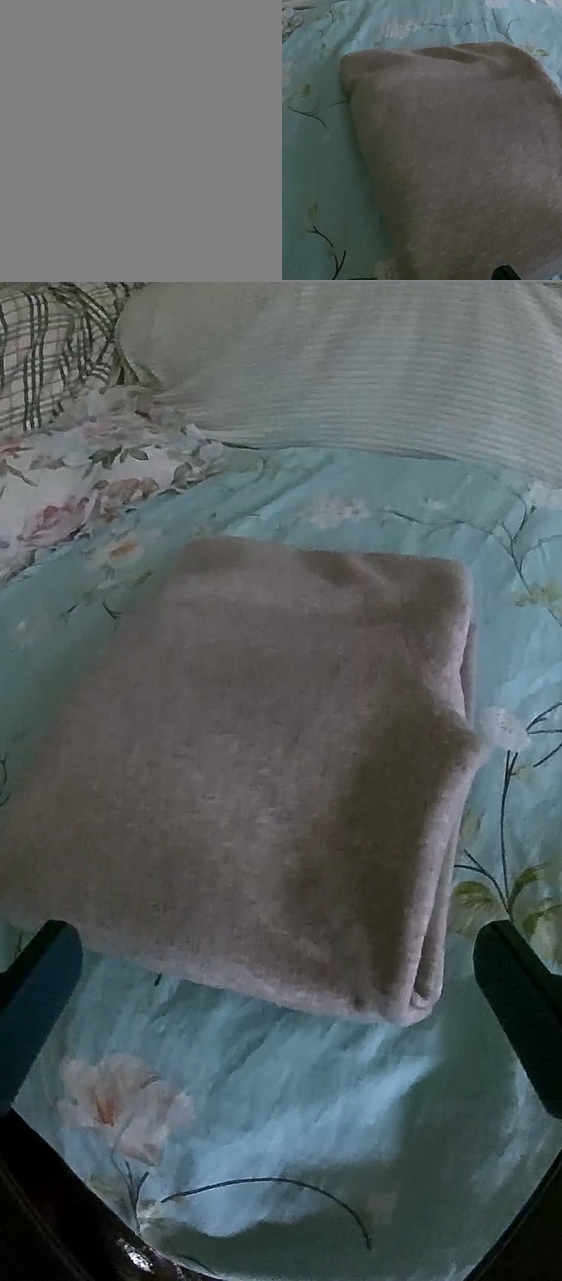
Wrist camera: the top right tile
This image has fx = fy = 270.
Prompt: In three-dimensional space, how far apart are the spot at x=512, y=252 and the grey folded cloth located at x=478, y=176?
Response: 0.062 metres

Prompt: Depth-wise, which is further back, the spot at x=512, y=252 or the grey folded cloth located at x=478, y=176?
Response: the grey folded cloth located at x=478, y=176

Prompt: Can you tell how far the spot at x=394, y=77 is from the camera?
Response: 0.293 metres

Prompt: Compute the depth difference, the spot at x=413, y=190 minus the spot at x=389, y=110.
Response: -0.062 metres

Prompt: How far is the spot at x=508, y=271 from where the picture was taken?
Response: 0.099 metres

